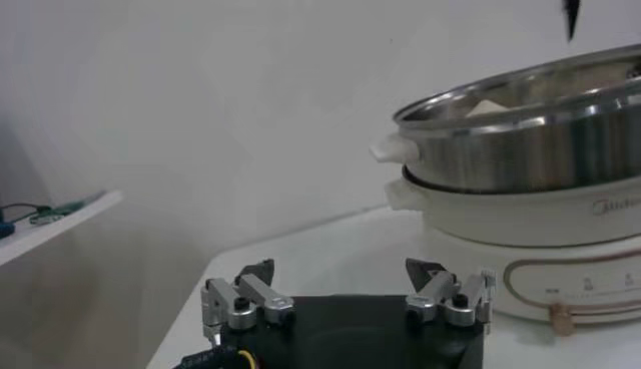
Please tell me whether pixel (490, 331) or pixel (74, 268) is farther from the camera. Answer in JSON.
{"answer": "pixel (74, 268)"}
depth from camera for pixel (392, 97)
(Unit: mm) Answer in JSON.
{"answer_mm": 664}
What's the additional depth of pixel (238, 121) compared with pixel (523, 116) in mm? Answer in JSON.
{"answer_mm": 417}
